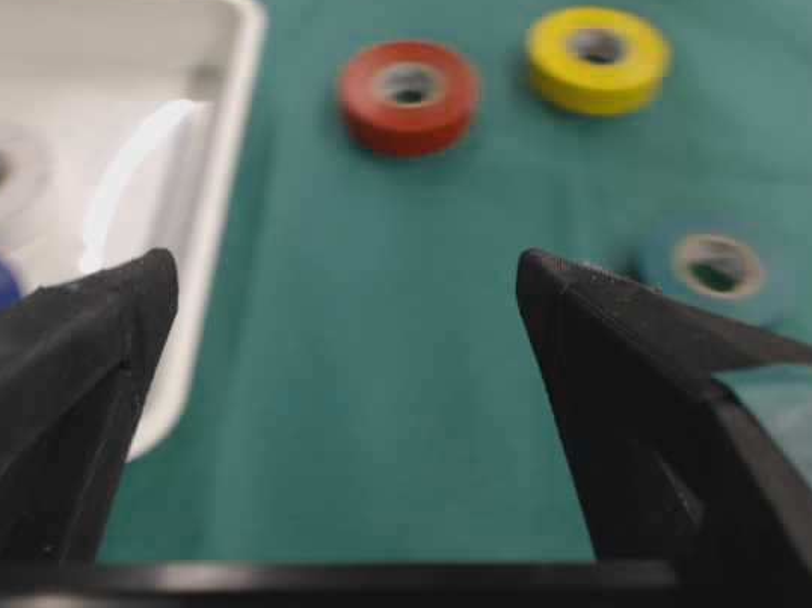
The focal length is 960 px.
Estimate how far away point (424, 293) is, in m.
0.45
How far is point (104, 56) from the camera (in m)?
0.55
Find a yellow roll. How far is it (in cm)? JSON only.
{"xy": [598, 61], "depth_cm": 54.2}
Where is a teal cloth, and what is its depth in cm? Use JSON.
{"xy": [367, 420], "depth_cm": 41.0}
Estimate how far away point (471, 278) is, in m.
0.46
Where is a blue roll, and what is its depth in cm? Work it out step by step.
Location: (719, 264)
Edges: (650, 241), (792, 288)
Size in the image = sqrt((792 - 650)^2 + (288 - 241)^2) = 150 px
Actual size ≈ 6.5 cm
Depth = focal length * actual size / size in the image = 960 * 6.5 / 150 = 41.6 cm
